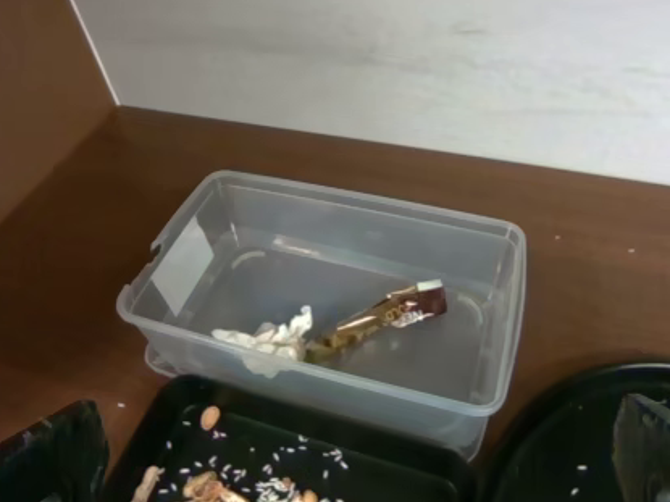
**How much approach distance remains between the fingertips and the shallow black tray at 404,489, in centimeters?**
21.6 centimeters

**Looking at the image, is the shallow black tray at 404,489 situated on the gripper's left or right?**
Right

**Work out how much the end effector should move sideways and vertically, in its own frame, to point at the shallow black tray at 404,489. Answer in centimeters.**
3.2 centimeters to the right, 28.9 centimeters down

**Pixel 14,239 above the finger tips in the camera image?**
Yes

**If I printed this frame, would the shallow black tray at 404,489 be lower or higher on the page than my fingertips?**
Lower

